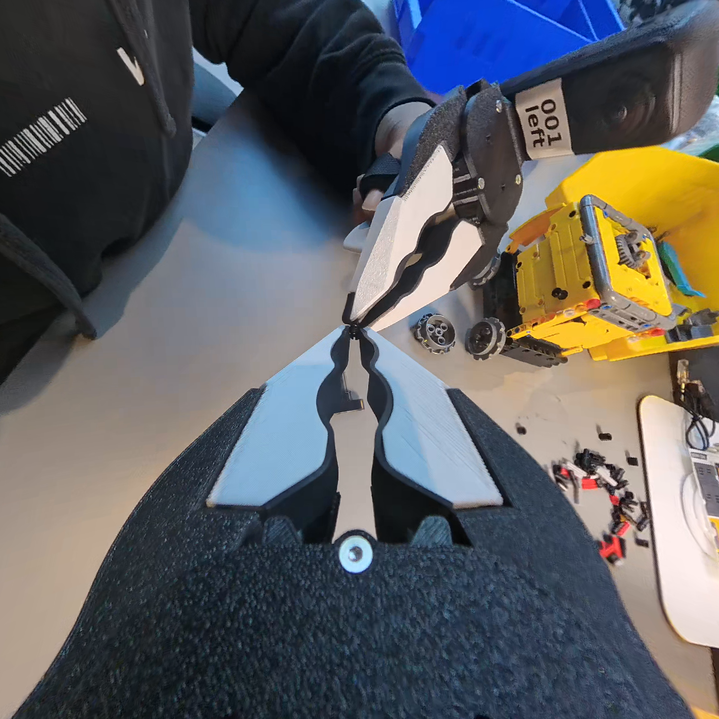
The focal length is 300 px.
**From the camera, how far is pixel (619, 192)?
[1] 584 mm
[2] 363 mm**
2

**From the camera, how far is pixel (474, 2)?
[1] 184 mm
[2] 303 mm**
2

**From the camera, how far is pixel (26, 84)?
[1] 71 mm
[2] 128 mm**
2

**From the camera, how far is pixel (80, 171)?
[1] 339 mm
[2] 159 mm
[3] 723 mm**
2

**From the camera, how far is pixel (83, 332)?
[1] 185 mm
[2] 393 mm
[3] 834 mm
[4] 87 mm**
1

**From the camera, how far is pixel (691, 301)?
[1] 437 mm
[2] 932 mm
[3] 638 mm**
1

